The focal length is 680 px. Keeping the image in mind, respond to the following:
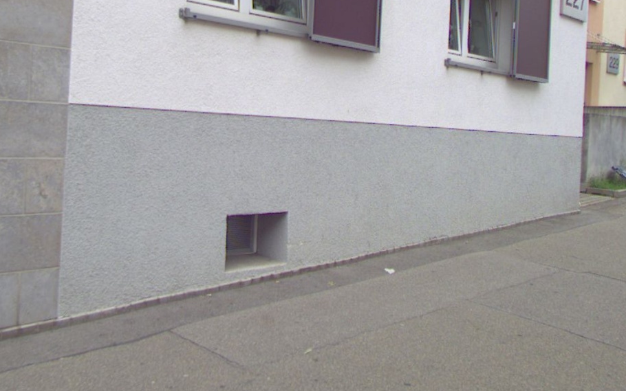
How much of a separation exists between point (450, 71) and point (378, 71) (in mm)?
1195

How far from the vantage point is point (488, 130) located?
7.75 m

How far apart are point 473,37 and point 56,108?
607cm

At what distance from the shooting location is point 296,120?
5448mm

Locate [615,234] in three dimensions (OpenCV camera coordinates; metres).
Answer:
(3.31, 0.38, 8.28)

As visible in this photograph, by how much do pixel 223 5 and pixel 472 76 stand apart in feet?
10.9

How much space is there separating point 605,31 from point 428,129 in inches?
521

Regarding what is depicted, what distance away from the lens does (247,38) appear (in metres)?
4.99

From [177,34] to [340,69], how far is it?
177cm

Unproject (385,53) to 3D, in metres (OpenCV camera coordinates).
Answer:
(0.65, -1.25, 6.29)

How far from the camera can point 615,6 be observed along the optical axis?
60.6 feet

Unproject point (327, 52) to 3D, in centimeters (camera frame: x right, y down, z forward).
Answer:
(11, -115, 570)

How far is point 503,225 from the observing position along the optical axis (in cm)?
809

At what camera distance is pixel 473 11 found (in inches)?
336

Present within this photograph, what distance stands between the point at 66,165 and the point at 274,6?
2.79 metres

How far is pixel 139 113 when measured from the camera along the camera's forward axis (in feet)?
14.1

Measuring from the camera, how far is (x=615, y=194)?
37.5 feet

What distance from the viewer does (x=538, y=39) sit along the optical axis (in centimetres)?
832
